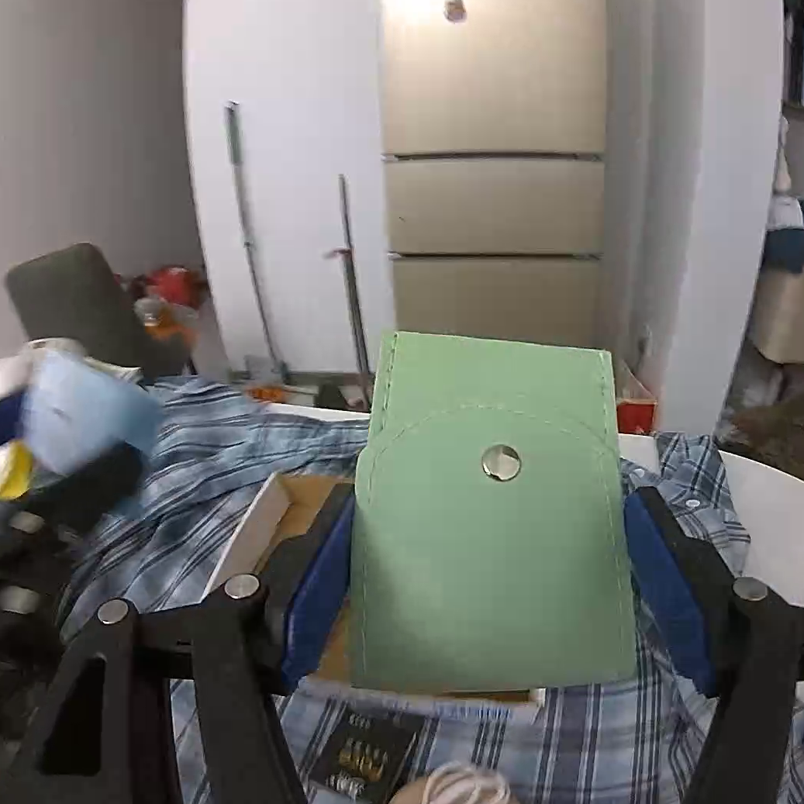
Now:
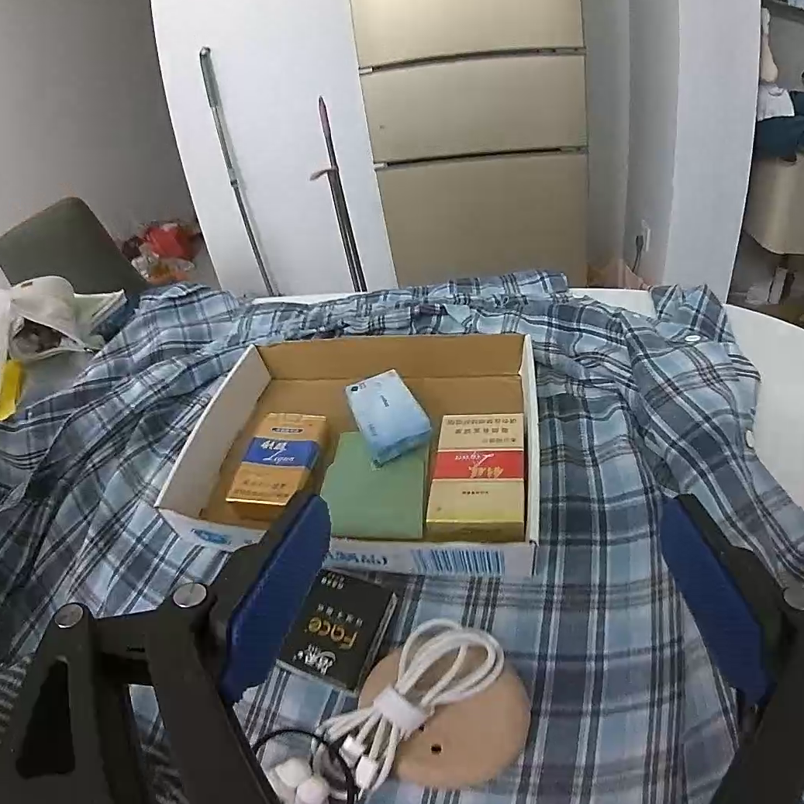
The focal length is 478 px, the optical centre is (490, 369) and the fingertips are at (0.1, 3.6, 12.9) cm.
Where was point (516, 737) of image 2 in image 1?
out of view
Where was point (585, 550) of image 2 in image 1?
[581, 701]
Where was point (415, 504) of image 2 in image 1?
[431, 652]
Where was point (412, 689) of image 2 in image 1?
out of view
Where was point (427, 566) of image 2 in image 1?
[443, 712]
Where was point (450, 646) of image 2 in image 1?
[466, 788]
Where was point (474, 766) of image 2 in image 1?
out of view
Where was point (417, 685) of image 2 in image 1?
out of view
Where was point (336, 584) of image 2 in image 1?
[362, 724]
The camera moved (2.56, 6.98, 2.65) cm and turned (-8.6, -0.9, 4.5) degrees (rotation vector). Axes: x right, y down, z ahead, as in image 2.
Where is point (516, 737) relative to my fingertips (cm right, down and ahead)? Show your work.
Same point in image 1: out of view, so can't triangulate
Depth by eye ≈ 16.9 cm
Right of the camera ≈ 1.2 cm
Down from the camera ≈ 16.8 cm
From the fingertips = (right, down, depth) − fingertips = (1.2, 16.8, 16.9) − (0.1, 3.6, 12.9) = (1.1, 13.2, 4.0) cm
Between the fingers? no
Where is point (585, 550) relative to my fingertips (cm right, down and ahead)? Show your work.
Same point in image 1: (581, 701)
Lens distortion: too large to triangulate
Depth by eye ≈ 26.5 cm
Right of the camera ≈ 5.7 cm
Down from the camera ≈ 10.8 cm
From the fingertips = (right, down, depth) − fingertips = (5.7, 10.8, 26.5) − (0.1, 3.6, 12.9) = (5.6, 7.2, 13.6) cm
Between the fingers? no
